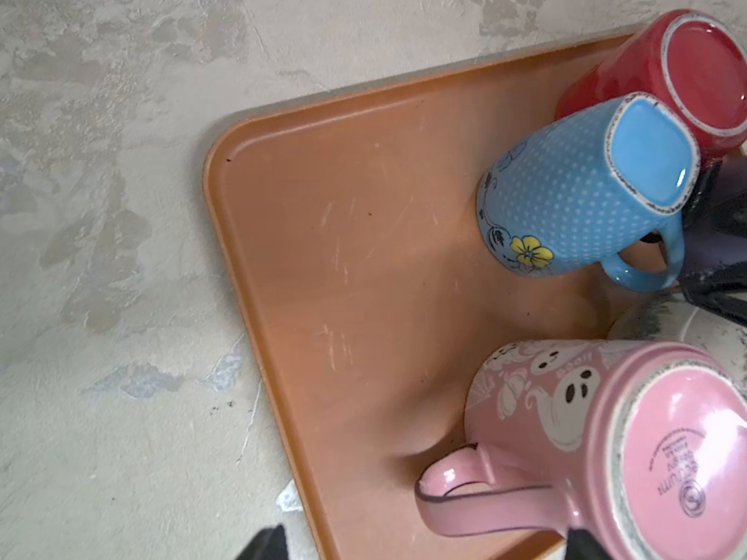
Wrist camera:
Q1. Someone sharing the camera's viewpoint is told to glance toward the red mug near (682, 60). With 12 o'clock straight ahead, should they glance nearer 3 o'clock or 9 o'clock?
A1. 3 o'clock

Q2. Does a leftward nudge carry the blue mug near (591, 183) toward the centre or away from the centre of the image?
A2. toward the centre

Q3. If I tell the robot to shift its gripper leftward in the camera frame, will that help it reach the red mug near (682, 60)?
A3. no

